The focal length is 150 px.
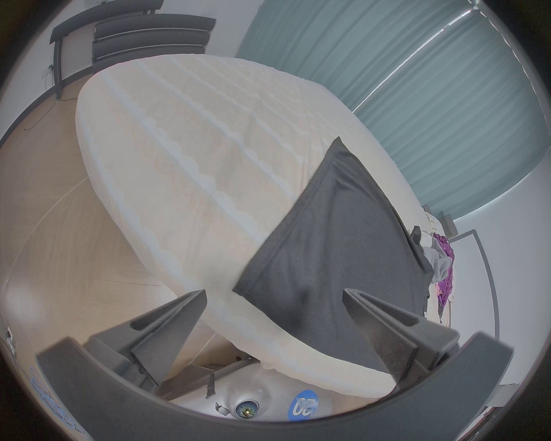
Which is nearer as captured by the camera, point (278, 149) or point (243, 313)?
point (243, 313)

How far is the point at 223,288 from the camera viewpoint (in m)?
0.115

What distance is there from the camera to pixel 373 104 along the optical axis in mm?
1016

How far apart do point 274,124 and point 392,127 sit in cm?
155.9

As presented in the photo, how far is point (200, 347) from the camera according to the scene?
37.4cm

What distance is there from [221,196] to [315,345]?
0.598ft

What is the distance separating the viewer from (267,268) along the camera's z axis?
0.436 feet

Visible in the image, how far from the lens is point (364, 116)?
3.733 feet

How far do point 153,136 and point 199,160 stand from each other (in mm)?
64

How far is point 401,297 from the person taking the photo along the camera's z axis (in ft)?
0.775

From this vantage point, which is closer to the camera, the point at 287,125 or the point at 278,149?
the point at 278,149

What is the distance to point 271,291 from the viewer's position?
12.7 cm

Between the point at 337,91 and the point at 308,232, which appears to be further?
the point at 337,91

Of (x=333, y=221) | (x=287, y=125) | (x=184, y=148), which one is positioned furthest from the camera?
(x=287, y=125)

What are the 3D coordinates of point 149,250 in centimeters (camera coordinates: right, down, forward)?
(-11.1, 2.7, 10.6)

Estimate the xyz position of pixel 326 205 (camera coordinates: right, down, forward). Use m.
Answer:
(0.073, -0.021, 0.206)

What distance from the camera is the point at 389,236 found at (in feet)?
0.970

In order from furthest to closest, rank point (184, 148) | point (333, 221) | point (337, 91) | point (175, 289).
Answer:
point (337, 91) > point (333, 221) > point (184, 148) > point (175, 289)

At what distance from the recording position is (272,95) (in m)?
0.309

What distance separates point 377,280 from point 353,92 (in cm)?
167.7

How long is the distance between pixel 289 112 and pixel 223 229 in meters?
0.322

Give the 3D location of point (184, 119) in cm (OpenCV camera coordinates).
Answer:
(-11.8, -13.0, 15.0)

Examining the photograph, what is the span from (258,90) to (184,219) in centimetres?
35.9
